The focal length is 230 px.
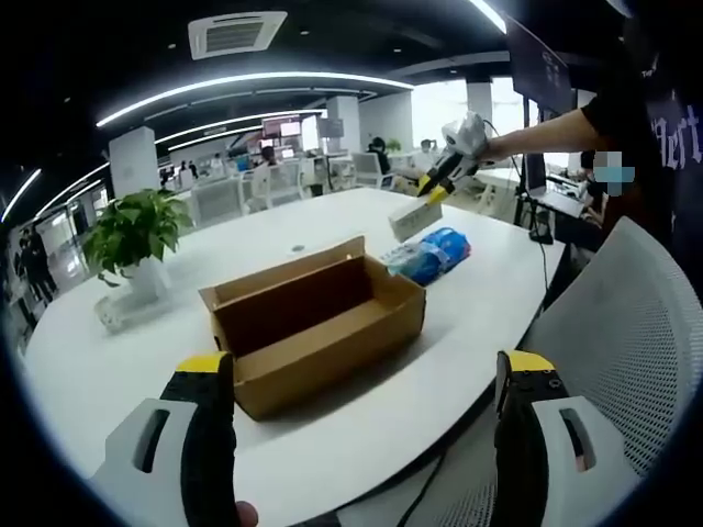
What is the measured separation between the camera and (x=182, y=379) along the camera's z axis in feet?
0.218

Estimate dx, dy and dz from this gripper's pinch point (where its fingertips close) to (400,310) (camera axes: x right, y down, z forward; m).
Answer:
(0.054, 0.022, 0.172)

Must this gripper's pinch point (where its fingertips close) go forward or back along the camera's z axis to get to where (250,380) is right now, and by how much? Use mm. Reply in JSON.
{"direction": "forward", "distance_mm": 74}

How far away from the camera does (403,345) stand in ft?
1.121

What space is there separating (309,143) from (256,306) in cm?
643.1

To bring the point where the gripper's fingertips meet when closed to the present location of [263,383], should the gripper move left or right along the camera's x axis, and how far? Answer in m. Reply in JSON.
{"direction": "left", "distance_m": 0.104}

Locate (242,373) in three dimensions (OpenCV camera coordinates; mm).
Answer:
(-185, 186, 293)

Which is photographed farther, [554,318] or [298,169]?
[298,169]

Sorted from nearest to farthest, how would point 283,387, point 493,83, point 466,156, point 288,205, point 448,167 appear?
point 283,387 → point 466,156 → point 448,167 → point 288,205 → point 493,83

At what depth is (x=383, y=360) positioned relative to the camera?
1.050 ft

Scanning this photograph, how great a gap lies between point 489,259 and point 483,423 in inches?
17.33

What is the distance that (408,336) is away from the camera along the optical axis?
337 mm

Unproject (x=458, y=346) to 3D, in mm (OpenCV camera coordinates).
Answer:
(156, 147, 327)

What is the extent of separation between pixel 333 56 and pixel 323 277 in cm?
505.1

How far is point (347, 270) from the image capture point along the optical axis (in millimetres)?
419

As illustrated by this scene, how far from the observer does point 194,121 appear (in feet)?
14.376

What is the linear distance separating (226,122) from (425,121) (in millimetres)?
5403

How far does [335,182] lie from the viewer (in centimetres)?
468.2

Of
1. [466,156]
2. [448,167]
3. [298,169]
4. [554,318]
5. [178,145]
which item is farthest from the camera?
[178,145]

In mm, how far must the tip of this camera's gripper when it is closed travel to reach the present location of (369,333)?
160

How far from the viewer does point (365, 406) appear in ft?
0.830

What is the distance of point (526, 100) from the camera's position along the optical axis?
2.168 ft

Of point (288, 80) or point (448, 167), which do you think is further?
point (288, 80)

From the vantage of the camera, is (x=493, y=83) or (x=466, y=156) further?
(x=493, y=83)

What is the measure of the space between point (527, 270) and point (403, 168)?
3562mm

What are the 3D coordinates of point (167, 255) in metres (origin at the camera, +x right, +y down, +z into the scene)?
(-0.808, 0.004, 0.722)

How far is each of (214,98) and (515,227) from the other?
6.060m
